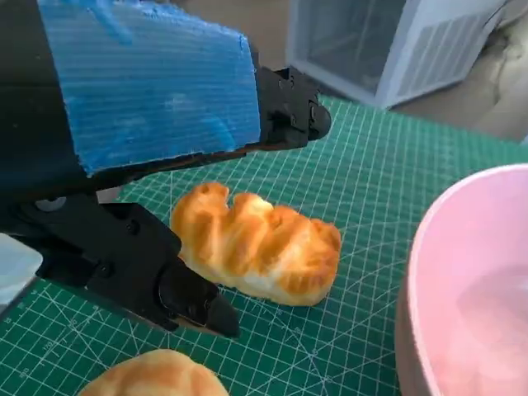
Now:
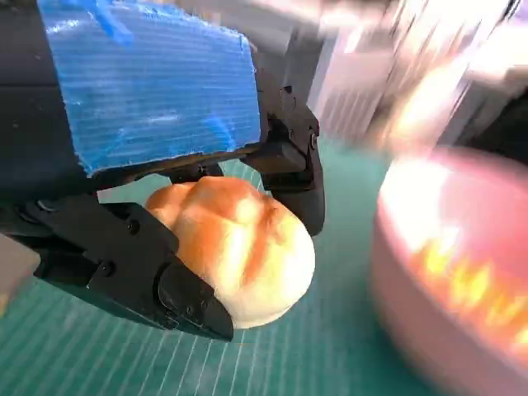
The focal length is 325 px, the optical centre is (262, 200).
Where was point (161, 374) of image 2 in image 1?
out of view
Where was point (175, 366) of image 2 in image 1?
out of view
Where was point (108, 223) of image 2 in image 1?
on the gripper
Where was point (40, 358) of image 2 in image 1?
out of view
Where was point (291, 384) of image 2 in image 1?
out of view
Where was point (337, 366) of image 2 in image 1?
out of view
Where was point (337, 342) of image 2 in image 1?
out of view
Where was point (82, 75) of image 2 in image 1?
on the gripper
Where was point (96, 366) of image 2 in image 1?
out of view
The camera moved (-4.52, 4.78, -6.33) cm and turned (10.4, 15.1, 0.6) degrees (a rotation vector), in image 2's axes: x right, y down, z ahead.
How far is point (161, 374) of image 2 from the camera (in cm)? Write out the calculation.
In image 1: out of view, so can't triangulate
Depth by eye: about 17.9 cm
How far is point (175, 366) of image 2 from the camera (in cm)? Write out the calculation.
In image 1: out of view, so can't triangulate
Depth by eye: about 18.4 cm
